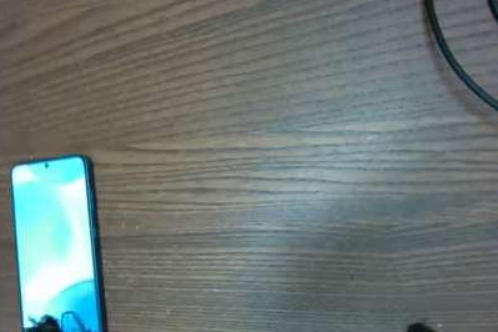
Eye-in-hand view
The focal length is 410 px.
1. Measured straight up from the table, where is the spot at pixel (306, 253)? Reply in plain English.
Its height is 0.0 centimetres.
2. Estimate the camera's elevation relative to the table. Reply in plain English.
It's 29.7 centimetres up.
